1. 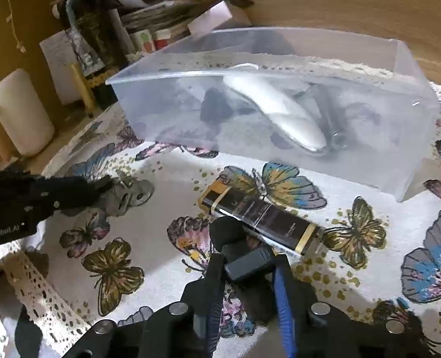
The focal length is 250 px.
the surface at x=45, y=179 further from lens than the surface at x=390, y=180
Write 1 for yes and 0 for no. 1
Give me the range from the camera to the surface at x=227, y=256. 0.114 m
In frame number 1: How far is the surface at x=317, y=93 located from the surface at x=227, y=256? 0.100 m
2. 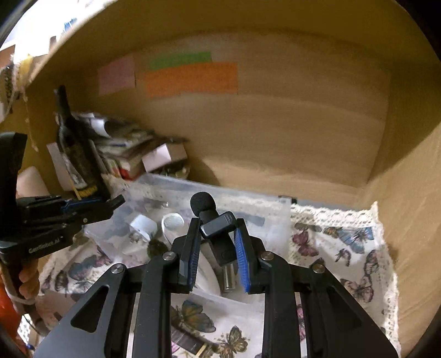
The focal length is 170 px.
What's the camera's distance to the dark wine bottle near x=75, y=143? 0.241 m
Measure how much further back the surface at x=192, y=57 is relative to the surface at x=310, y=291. 0.207 m
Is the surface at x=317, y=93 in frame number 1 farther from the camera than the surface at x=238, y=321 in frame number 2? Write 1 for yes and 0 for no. 0
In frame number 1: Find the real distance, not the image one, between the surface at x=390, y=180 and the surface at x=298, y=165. 0.068 m
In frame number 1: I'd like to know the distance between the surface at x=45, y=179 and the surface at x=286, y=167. 0.205 m
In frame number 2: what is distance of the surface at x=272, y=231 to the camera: 0.274 m
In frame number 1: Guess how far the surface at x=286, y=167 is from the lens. 0.175 m
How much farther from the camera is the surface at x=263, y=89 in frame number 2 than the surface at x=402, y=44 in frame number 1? 0.099 m
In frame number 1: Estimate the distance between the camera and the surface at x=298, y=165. 0.172 m
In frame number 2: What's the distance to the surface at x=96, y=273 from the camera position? 0.197 m
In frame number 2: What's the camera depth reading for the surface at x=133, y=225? 0.243 m
